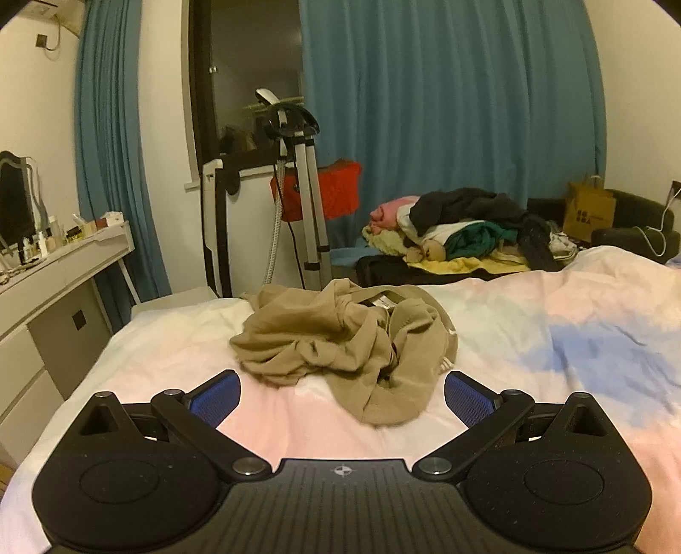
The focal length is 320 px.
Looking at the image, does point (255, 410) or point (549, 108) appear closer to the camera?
point (255, 410)

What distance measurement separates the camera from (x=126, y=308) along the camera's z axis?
151.1 cm

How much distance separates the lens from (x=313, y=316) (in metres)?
0.33

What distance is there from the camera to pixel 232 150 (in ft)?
4.88

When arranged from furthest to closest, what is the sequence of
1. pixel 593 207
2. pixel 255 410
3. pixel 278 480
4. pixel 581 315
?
pixel 593 207
pixel 581 315
pixel 255 410
pixel 278 480

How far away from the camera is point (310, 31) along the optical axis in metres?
1.02

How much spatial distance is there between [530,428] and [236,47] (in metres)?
1.91

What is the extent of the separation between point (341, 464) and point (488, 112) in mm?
1621

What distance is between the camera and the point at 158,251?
5.020 feet

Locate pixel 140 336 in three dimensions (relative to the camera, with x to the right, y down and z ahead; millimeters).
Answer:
(-316, 63, 420)

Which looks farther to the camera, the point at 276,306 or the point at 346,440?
the point at 276,306

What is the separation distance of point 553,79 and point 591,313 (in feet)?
5.09

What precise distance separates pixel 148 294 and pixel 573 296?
72.88 inches

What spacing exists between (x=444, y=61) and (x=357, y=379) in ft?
4.95

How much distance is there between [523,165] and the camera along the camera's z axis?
1.28 m

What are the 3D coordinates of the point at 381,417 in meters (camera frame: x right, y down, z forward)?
(0.036, 0.114, 0.281)

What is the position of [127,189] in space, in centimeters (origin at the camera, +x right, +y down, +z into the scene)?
(-112.9, -56.0, 130.9)

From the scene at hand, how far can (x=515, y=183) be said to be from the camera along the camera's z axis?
134.3 cm

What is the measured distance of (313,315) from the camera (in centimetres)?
33.0

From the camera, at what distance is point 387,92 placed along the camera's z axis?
119.8 centimetres

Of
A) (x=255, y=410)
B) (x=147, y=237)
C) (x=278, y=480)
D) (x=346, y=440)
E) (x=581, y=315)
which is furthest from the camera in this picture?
(x=147, y=237)

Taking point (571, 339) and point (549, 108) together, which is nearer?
point (571, 339)

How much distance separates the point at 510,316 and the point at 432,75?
129.5 cm
